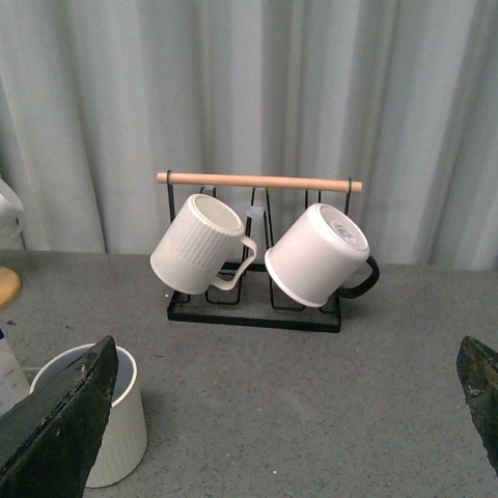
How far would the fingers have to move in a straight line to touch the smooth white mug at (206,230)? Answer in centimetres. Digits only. 35.6
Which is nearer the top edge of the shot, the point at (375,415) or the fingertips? the fingertips
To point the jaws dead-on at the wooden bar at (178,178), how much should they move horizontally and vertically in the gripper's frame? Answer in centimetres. left by 9.2, down by 10.8
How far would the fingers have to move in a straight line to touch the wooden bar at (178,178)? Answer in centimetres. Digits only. 44.1
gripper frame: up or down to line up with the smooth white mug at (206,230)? down
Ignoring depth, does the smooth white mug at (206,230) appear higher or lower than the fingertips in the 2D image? higher
